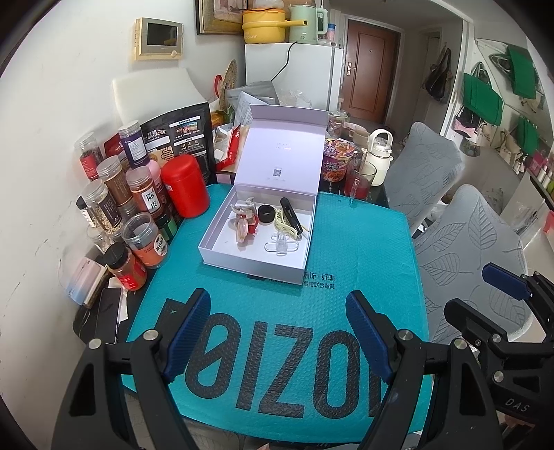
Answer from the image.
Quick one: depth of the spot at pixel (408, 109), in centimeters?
232.1
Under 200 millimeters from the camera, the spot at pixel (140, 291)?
No.
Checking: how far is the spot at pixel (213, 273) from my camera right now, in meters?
0.446
